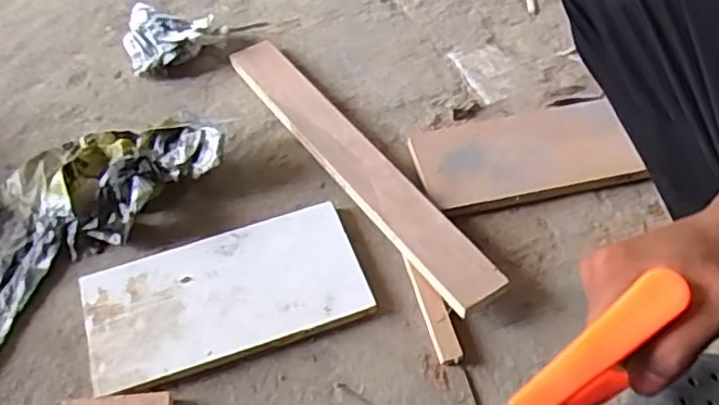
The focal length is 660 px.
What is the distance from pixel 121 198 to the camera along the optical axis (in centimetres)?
70.2

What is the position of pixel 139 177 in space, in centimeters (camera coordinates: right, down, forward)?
(-22.7, -2.5, 68.4)

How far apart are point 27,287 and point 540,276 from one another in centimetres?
52.2

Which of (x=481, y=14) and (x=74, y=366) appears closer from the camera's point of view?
(x=74, y=366)

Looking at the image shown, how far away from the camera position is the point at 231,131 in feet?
2.640

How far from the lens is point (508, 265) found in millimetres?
684

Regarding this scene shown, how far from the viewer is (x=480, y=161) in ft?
2.471

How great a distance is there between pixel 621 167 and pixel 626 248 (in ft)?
1.400

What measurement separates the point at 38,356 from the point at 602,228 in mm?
588

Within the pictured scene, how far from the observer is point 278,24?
36.30 inches

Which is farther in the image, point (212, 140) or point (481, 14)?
point (481, 14)

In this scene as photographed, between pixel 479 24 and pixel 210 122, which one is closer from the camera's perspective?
pixel 210 122

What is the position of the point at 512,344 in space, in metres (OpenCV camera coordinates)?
(0.146, 0.136, 0.631)

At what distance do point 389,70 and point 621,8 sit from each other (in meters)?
0.413

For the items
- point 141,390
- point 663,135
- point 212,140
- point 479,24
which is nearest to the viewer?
point 663,135

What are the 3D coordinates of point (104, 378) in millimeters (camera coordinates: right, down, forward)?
(-234, 162, 598)

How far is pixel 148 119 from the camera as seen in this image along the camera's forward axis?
0.812 metres

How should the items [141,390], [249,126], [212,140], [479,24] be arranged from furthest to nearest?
[479,24]
[249,126]
[212,140]
[141,390]

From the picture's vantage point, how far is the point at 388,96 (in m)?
0.836

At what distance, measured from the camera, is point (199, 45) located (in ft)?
2.771

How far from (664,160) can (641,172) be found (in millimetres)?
244

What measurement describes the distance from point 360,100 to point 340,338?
0.326m

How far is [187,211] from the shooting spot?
2.399 ft
